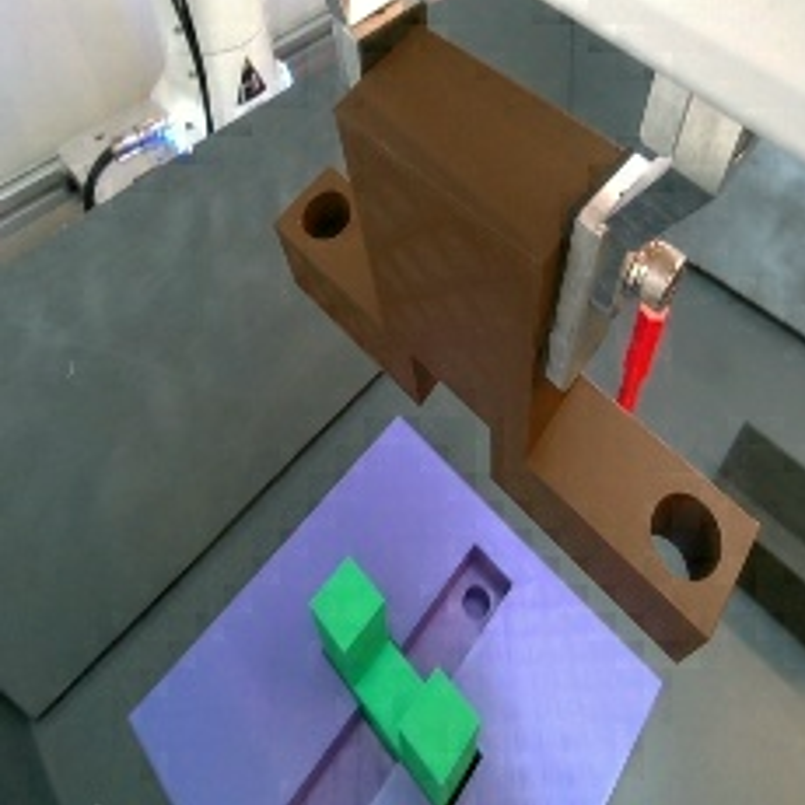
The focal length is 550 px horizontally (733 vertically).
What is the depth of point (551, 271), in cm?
12.2
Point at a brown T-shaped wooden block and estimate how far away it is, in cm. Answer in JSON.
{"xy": [439, 257], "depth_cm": 14.5}
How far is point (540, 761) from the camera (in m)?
0.314
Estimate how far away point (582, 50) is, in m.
0.670
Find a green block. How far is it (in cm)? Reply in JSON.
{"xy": [351, 610], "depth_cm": 30.3}
